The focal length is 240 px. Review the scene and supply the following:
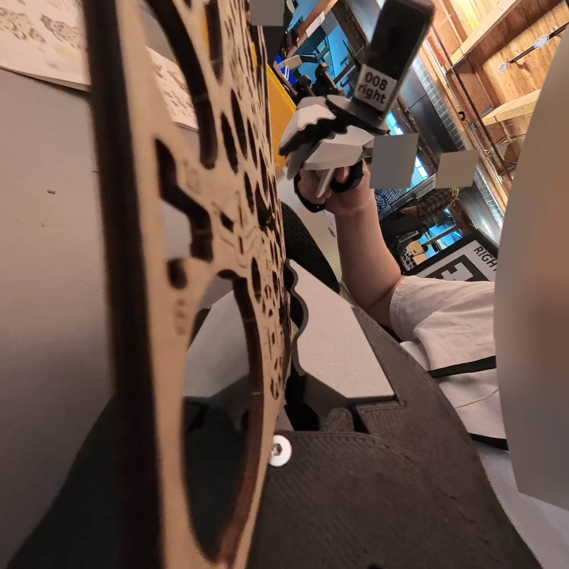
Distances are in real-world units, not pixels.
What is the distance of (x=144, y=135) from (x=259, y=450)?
0.058m

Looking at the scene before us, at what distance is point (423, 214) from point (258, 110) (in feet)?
8.236

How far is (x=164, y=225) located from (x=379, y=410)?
18.0 cm

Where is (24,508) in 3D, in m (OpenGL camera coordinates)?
(-0.081, -0.070, -0.075)

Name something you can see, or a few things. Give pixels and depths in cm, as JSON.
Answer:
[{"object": "laser-cut wooden parts sheet", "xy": [144, 338], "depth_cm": 3.0}]

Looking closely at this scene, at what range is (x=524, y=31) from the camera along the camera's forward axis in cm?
306.8

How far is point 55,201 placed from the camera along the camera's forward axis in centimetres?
13.0

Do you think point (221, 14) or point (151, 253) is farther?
point (221, 14)

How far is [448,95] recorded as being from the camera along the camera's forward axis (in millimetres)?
4332

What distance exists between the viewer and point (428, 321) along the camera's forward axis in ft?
1.022

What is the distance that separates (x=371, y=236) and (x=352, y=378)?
1.028 ft

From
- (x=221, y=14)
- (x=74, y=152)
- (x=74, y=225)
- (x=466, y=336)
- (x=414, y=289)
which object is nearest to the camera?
(x=221, y=14)

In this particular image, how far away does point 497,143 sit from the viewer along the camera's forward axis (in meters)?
4.427

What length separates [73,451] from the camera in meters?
0.089

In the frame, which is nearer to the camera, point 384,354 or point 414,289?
point 384,354

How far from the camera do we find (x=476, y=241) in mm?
666

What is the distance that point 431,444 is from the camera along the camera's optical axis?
2.15 inches

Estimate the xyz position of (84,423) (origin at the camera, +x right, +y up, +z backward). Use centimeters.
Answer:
(-7.9, -5.5, -9.5)
